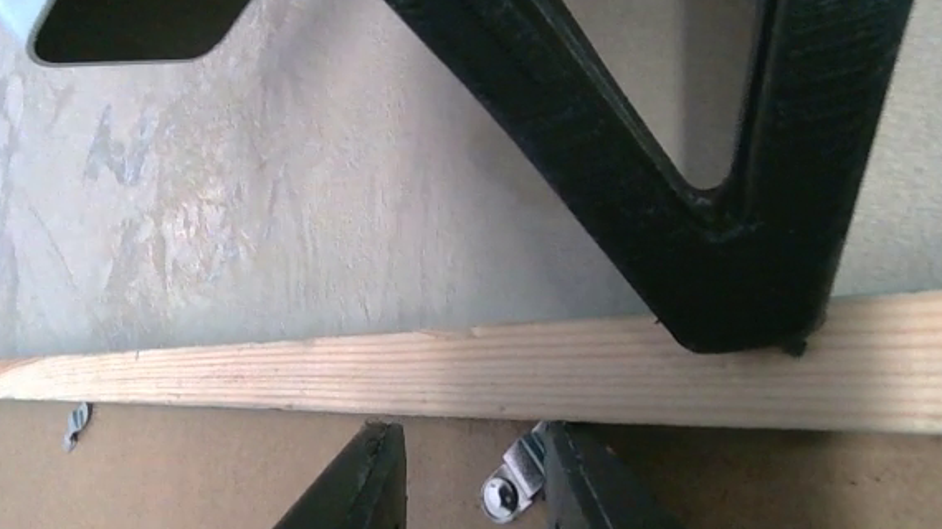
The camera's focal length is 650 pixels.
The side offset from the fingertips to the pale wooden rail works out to 4.6 cm to the right.
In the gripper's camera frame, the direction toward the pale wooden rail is up.
